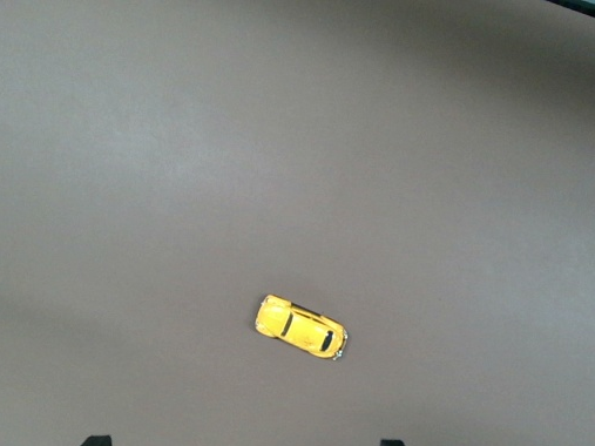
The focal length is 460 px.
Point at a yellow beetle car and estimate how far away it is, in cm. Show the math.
Location: (283, 319)
Endpoints: (259, 310), (344, 345)
Size in the image = sqrt((344 - 259)**2 + (345 - 310)**2) = 92 px
Actual size ~ 10.8 cm
Depth = focal length * actual size / size in the image = 460 * 10.8 / 92 = 54.0 cm
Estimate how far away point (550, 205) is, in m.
0.536
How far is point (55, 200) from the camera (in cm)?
57.2
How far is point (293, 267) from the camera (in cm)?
55.9
